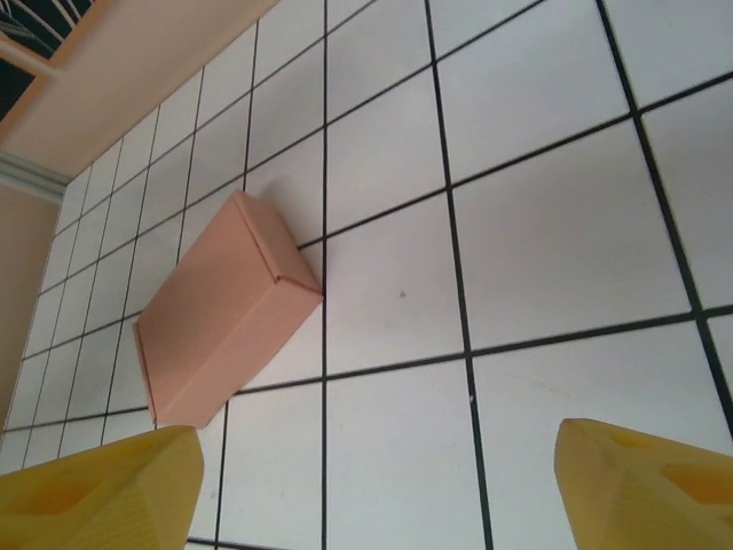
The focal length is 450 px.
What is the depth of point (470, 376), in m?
0.229
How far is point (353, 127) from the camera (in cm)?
34.0
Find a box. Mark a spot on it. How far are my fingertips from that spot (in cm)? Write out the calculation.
Where the fingertips would meet: at (376, 446), depth ≈ 9.3 cm
Box: at (243, 289), depth ≈ 29.8 cm
Ahead = object depth - fingertip depth = 29.8 - 9.3 = 20.5 cm
Right of the fingertips ≈ -8.3 cm
Down from the fingertips ≈ -2.8 cm
Total distance = sqrt(ahead^2 + right^2 + down^2) = sqrt(20.5^2 + (-8.3)^2 + (-2.8)^2) = 22.3 cm
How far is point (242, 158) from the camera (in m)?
0.428
